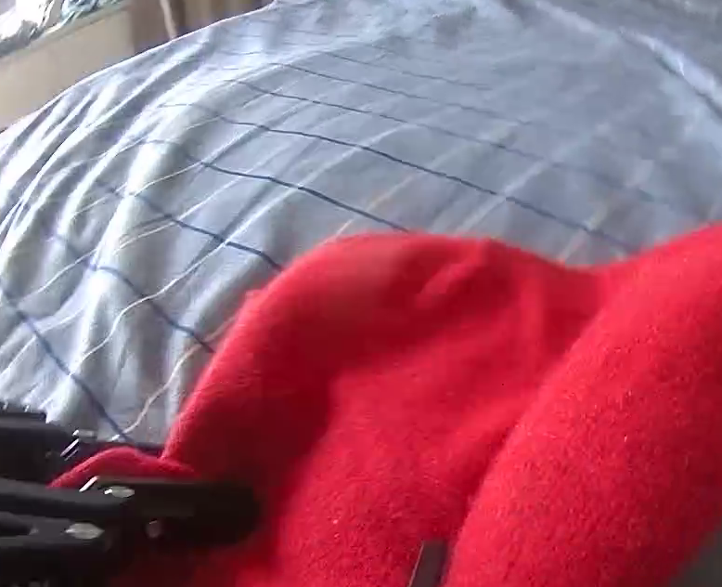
(1) I'd like the distance from the camera to pixel (552, 318).
A: 159 millimeters B: 64 millimeters C: 252 millimeters D: 101 millimeters
Solution: A
(2) Does pixel (319, 163) fall at a range of less than 440 millimeters from the camera?
A: Yes B: No
Solution: A
(3) How far is pixel (604, 484) from where the picture was taken?
A: 173 millimeters B: 36 millimeters C: 79 millimeters
Solution: C
(4) Can you tell how far pixel (486, 250) is from the camera?
A: 182 millimeters B: 336 millimeters C: 53 millimeters D: 98 millimeters
Solution: A
(5) Checking: how far is pixel (242, 30) from pixel (457, 277)?
A: 671 millimeters B: 1428 millimeters
Solution: A
(6) Quick check: how far is pixel (552, 318) from pixel (319, 163)?
A: 1270 millimeters B: 382 millimeters C: 210 millimeters D: 697 millimeters
Solution: C
(7) How much distance lies between pixel (318, 301) and pixel (604, 484), point to point?
A: 50 millimeters B: 109 millimeters C: 23 millimeters
Solution: B
(8) Pixel (242, 30) — depth?
A: 1331 millimeters B: 708 millimeters C: 2500 millimeters D: 4698 millimeters
Solution: B
